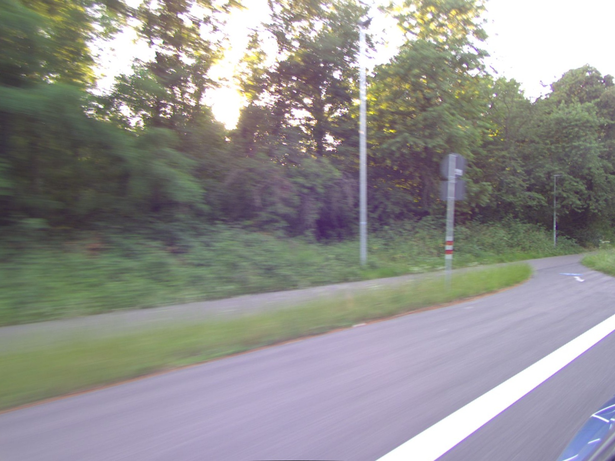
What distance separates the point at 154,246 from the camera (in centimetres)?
1057

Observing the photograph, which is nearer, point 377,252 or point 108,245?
point 108,245

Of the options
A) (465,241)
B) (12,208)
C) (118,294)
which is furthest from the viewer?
(465,241)

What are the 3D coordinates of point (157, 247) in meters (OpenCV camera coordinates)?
(-3.99, 0.44, 10.02)

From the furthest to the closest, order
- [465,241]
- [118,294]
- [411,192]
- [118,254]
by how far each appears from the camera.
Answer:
1. [411,192]
2. [465,241]
3. [118,254]
4. [118,294]

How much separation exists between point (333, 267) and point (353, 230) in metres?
6.50

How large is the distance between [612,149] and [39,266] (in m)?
37.5

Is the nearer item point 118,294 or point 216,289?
point 118,294

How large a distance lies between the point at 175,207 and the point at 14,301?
6478 mm

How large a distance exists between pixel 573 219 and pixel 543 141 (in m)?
11.2

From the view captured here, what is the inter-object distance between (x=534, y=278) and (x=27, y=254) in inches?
539

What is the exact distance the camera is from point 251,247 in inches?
451

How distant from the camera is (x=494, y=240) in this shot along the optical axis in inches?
818

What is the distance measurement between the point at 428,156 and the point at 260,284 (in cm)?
1418

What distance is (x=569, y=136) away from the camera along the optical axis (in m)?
27.3

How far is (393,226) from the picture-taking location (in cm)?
1894

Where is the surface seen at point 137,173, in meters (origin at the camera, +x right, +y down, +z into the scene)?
(-4.65, -1.50, 10.31)

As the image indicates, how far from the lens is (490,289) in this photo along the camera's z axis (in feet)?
31.2

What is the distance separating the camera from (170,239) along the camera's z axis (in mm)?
11250

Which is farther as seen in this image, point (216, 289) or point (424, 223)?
point (424, 223)

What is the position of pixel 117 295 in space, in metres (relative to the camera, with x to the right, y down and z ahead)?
(-3.79, 1.26, 7.54)

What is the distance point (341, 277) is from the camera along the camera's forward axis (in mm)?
11736

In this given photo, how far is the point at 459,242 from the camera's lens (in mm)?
18277
